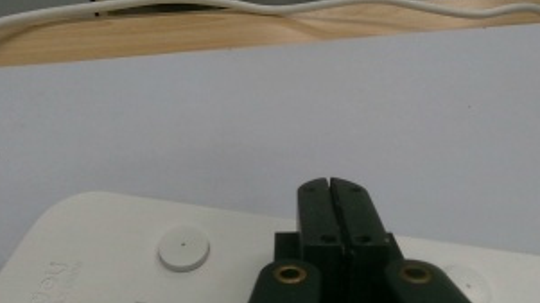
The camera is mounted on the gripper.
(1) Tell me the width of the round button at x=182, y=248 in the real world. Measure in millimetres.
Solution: Somewhere near 14 millimetres.
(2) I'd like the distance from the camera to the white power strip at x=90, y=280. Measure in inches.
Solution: 4.1 inches.
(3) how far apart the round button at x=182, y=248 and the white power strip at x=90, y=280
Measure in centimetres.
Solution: Close to 2.5 centimetres.
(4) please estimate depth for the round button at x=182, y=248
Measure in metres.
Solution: About 0.112 metres from the camera.
